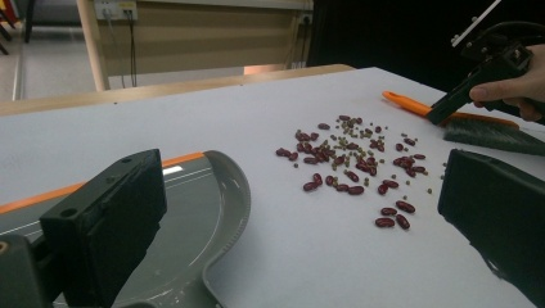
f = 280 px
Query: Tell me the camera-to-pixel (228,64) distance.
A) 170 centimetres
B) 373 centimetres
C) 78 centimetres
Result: A
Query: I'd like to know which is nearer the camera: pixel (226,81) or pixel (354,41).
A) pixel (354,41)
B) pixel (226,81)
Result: B
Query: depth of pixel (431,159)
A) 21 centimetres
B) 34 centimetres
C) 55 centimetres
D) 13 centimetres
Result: B
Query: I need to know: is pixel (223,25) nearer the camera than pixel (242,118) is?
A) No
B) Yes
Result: A
